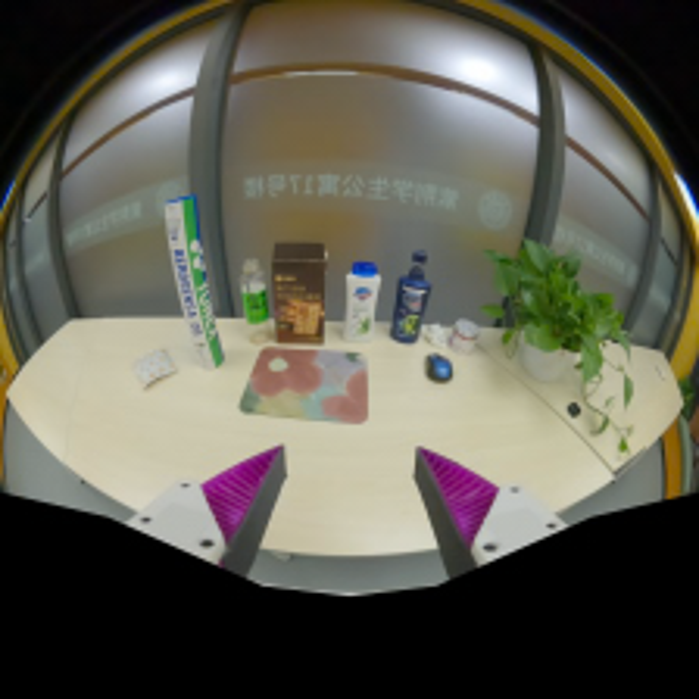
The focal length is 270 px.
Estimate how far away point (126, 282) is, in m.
0.75
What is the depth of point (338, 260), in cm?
76.6
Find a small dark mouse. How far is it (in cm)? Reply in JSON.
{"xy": [438, 369], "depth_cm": 58.5}
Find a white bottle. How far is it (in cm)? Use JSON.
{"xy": [363, 301], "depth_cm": 61.9}
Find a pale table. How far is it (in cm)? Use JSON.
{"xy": [376, 454], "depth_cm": 45.0}
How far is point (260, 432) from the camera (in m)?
0.47
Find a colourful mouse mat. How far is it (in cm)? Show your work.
Location: (307, 385)
Endpoints: (249, 379), (367, 388)
Span in pixels = √((367 − 249)² + (388 − 379)²) = 118 px
True span ≈ 25.6 cm
Distance = focal length × true span / span in pixels = 270 × 25.6 / 118 = 58.6 cm
